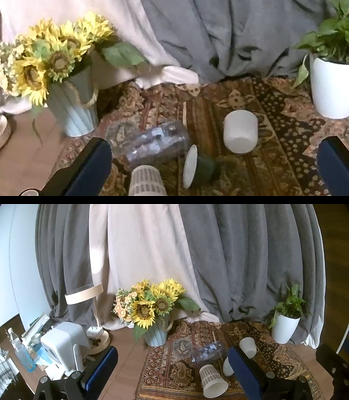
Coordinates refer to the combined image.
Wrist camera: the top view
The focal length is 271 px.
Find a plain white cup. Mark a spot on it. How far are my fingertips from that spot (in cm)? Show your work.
Where the fingertips would meet: pixel (216, 137), depth ≈ 12.9 cm
Plain white cup: pixel (240, 131), depth ≈ 49.7 cm
Forward = object depth - fingertip depth = 49.7 - 12.9 = 36.8 cm
Right of the fingertips ≈ 5.0 cm
Down from the fingertips ≈ 9.2 cm
Distance = √(forward² + right² + down²) = √(36.8² + 5.0² + 9.2²) = 38.3 cm
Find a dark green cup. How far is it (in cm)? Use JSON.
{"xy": [200, 165], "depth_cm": 41.8}
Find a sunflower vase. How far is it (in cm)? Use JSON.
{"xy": [56, 69], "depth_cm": 44.4}
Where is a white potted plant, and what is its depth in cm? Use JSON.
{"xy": [339, 69], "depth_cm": 49.9}
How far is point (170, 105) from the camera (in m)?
0.69
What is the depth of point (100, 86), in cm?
67.6
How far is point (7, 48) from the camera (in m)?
0.45
